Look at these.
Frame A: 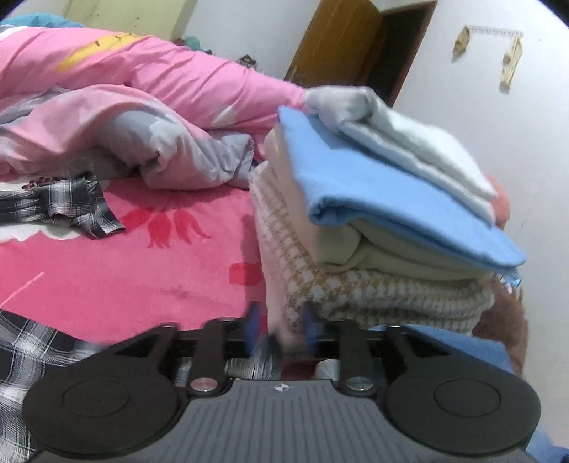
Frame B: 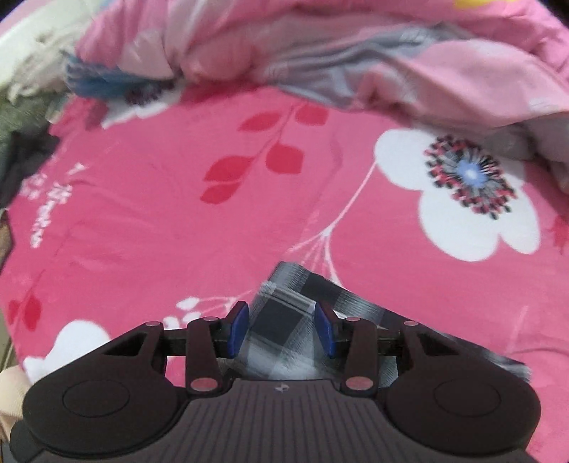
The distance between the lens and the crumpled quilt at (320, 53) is 11.4 inches.
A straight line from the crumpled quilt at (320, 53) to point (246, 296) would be 12.5 inches long.
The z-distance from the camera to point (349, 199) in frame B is 9.9 inches.
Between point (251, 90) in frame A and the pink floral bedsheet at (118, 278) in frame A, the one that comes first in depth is the pink floral bedsheet at (118, 278) in frame A.
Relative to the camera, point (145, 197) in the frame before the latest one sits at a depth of 14.6 inches.
